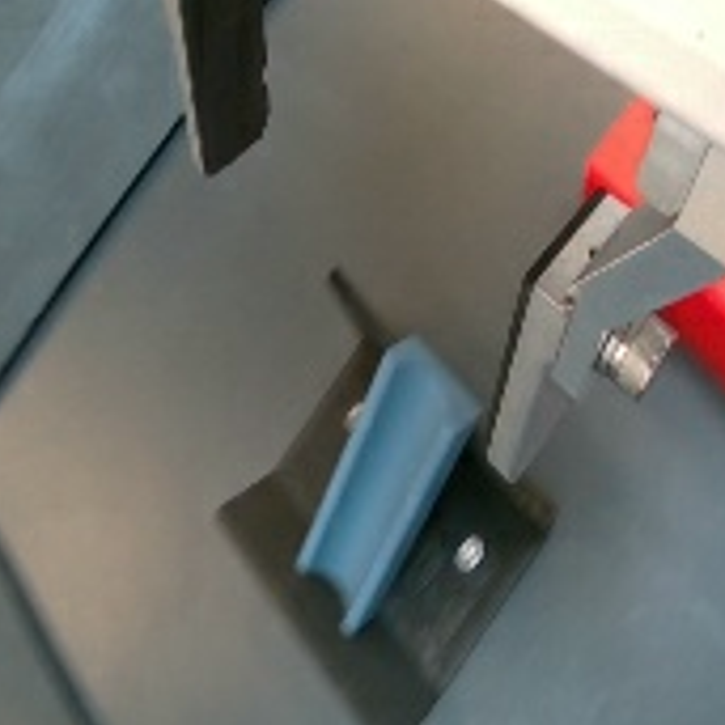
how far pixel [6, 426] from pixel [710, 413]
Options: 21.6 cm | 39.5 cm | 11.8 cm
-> 39.5 cm
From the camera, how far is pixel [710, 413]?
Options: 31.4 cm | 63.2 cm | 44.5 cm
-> 31.4 cm
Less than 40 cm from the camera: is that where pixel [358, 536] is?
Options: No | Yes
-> Yes
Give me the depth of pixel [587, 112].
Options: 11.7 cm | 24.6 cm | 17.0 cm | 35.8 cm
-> 35.8 cm
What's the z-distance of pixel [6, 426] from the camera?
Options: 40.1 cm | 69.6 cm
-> 40.1 cm
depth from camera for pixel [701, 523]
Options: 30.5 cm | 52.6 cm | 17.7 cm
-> 30.5 cm
